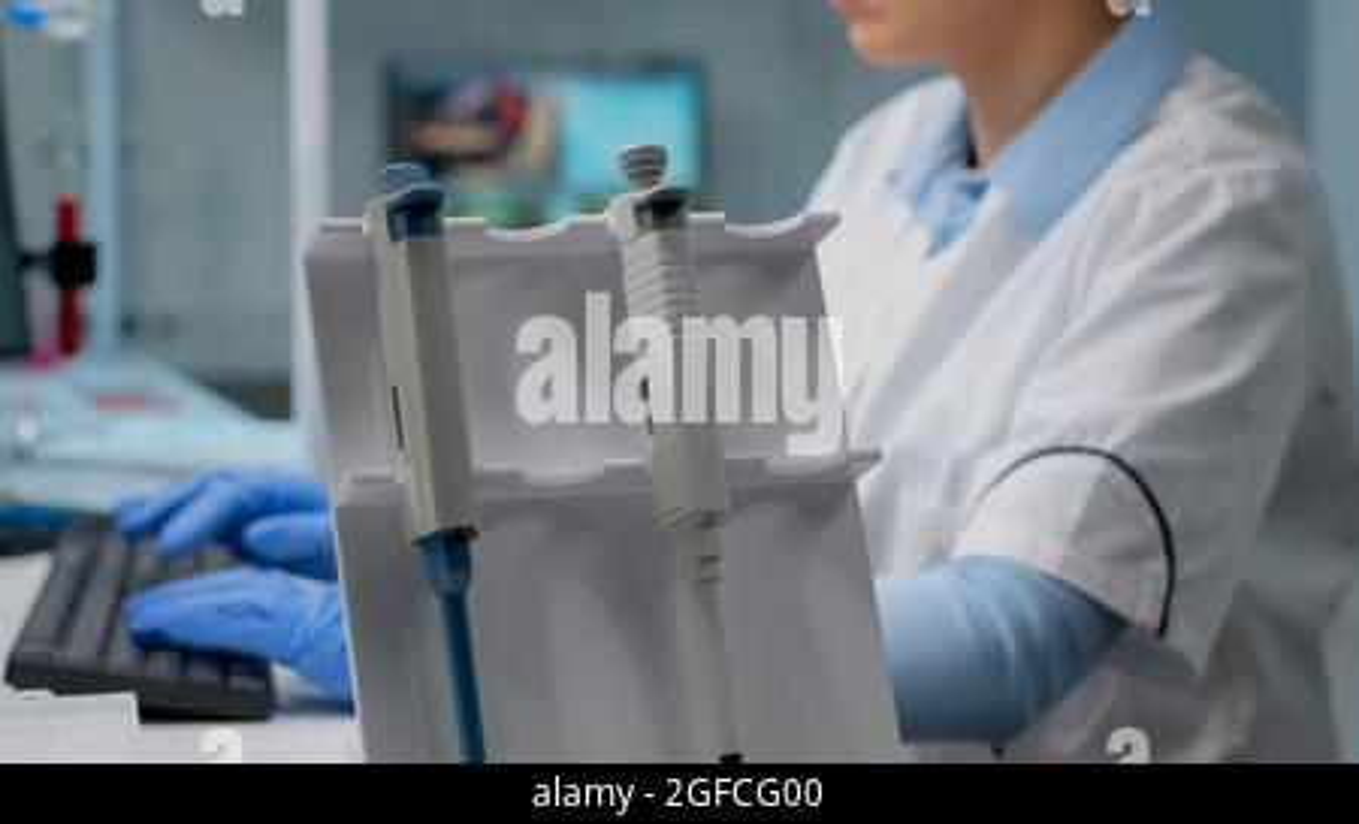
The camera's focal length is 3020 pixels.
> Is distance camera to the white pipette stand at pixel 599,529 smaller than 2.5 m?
yes
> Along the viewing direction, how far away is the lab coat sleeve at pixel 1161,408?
1.67 m
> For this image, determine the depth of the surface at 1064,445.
1.67 m
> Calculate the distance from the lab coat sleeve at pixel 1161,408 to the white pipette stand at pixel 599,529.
0.50 m
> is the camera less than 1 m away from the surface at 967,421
no
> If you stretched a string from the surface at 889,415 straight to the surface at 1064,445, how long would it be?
0.20 m
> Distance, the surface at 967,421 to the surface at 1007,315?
0.07 m
